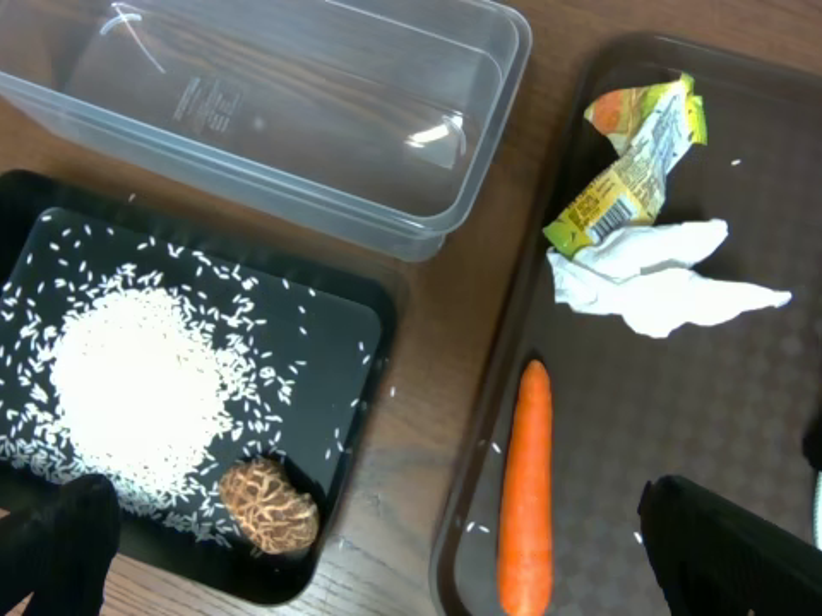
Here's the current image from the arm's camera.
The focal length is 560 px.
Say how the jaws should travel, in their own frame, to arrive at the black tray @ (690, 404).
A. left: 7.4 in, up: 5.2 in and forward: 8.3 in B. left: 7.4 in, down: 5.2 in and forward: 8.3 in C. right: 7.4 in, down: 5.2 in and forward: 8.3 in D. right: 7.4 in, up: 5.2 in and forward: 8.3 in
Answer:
C
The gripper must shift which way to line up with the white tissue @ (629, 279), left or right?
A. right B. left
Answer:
A
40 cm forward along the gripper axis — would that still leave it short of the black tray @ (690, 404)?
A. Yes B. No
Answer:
B
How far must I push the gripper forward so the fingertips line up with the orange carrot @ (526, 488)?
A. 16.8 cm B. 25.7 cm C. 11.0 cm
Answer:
A
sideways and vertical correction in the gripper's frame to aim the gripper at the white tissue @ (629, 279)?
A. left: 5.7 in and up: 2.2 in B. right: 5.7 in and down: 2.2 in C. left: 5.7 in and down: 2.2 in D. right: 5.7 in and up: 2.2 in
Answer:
B
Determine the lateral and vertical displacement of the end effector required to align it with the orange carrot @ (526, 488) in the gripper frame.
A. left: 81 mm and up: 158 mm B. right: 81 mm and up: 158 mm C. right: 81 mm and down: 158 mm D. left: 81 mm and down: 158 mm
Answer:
C
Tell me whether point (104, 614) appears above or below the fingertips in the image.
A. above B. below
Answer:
B
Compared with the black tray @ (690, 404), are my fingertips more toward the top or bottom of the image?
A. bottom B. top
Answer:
A
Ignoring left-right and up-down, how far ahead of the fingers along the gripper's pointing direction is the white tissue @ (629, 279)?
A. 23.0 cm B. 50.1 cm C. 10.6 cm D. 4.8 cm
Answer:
A
